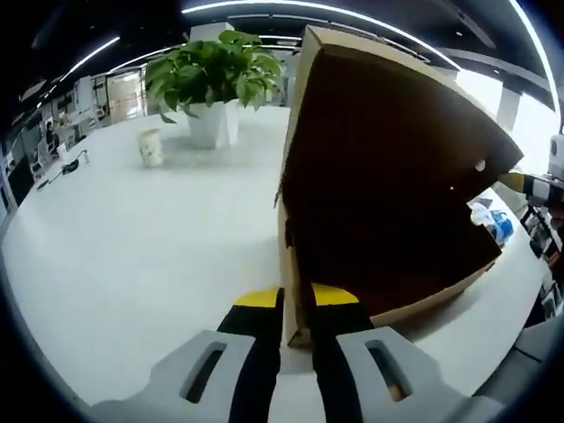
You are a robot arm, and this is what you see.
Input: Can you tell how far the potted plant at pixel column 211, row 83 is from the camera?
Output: 32.7 cm
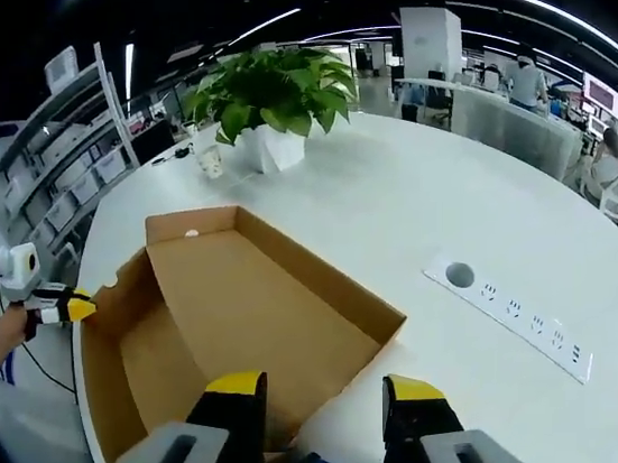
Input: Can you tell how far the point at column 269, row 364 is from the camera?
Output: 15.6 cm
